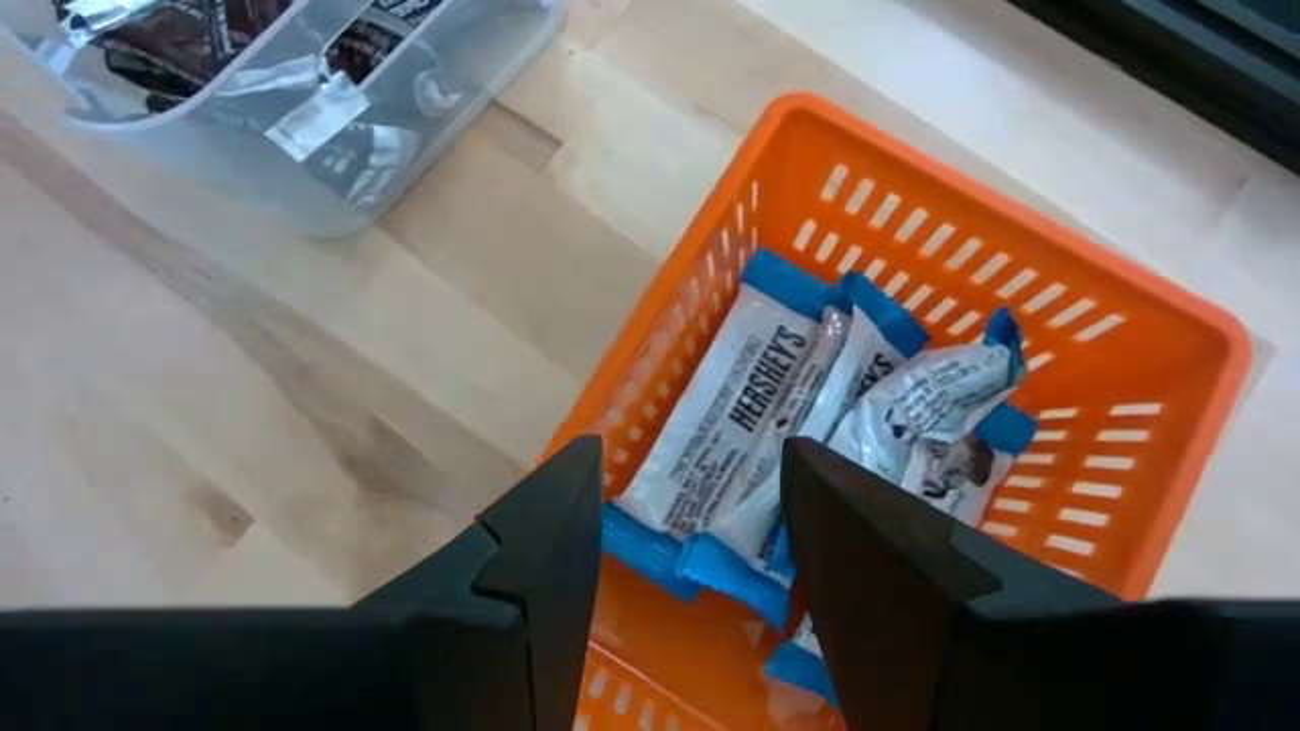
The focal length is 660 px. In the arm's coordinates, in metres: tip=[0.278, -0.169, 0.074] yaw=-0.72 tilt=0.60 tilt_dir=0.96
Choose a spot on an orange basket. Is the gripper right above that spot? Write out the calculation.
Orange basket: at (833, 195)
Spot straight below the gripper: (706, 489)
Error right in the picture ≈ 0.034 m
Error up in the picture ≈ 0.071 m
Picture right, in the arm's axes = (cos(yaw), sin(yaw)) = (cos(-0.72), sin(-0.72)) = (0.752, -0.659)
Picture up, in the arm's axes = (-sin(yaw), cos(yaw)) = (0.659, 0.752)
Move = error right · picture right + error up · picture up = 0.034 · (0.752, -0.659) + 0.071 · (0.659, 0.752) = (0.072, 0.031) m
Target = tip + move = (0.278, -0.169) + (0.072, 0.031) = (0.350, -0.138) m
Distance to move = √(0.072² + 0.031²) = 0.078 m
Lined up (within 0.02 m)? 0.078 ≥ 0.02, so no
